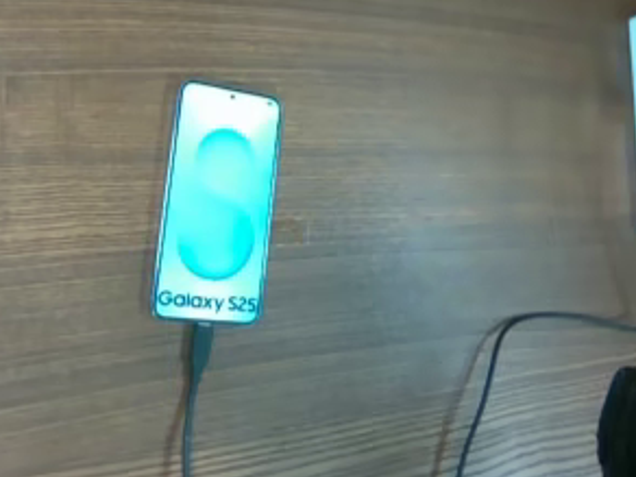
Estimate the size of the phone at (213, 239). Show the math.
Real size: about 14.3 cm
Endpoints: (205, 320), (229, 91)
Size in the image = sqrt((229 - 205)^2 + (320 - 91)^2) = 230 px
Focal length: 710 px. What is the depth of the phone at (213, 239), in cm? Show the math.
Distance from the camera = focal length * real size / size in the image = 710 * 14.3 / 230 = 44.1 cm
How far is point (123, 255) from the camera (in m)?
0.42
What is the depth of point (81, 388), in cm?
40.0
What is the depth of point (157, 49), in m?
0.44
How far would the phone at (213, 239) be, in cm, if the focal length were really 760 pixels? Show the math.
Distance from the camera = focal length * real size / size in the image = 760 * 14.3 / 230 = 47.3 cm
